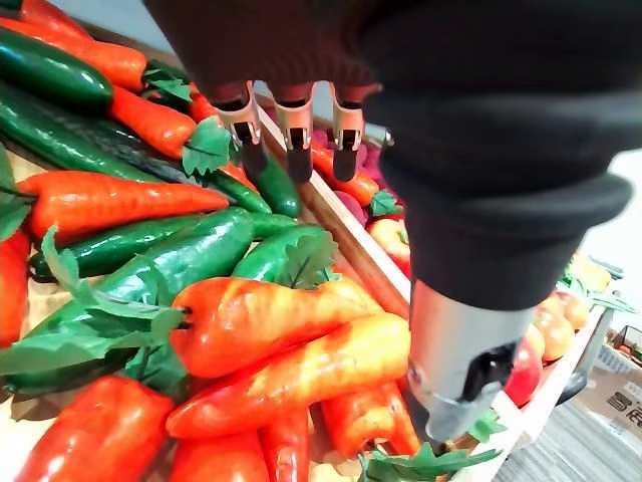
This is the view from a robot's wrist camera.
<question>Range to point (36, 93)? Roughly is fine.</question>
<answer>0.26 meters.</answer>
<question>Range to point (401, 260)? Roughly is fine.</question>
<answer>0.37 meters.</answer>
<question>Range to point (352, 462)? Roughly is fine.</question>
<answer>0.21 meters.</answer>
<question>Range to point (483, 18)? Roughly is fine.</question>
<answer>0.04 meters.</answer>
